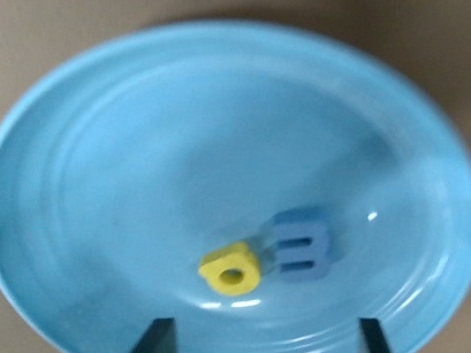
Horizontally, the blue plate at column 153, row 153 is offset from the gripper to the left.
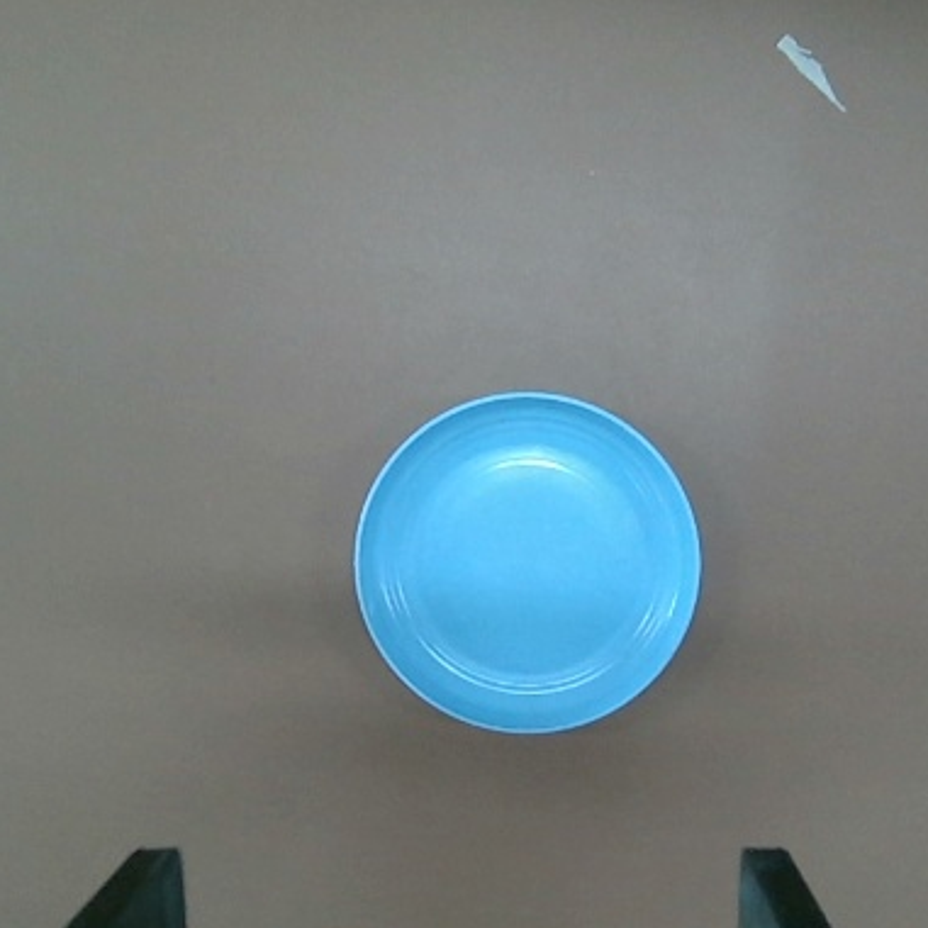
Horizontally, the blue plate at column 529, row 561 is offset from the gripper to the right.
